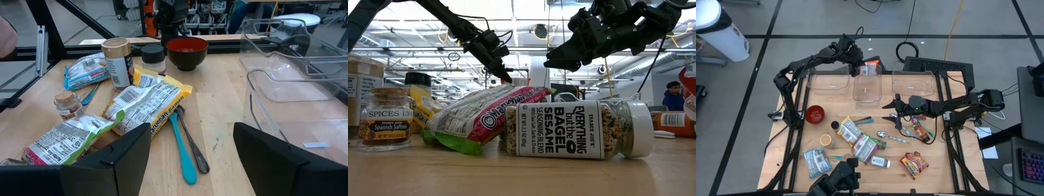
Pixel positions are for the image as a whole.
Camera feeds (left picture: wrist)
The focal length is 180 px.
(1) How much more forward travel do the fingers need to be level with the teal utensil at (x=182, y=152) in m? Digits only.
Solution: 0.129
